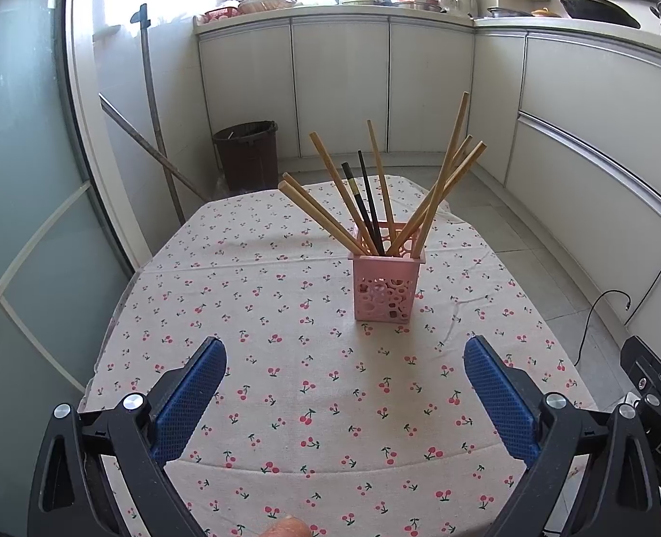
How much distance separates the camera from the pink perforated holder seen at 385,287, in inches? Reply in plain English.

The distance between the lens and the pink perforated holder seen at 385,287 is 12.4 inches.

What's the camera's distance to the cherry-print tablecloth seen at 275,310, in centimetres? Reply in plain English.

From the viewpoint of this photo, the cherry-print tablecloth seen at 275,310 is 37.8 centimetres away.

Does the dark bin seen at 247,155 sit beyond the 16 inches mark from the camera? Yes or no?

yes

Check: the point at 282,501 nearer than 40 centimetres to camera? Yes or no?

yes

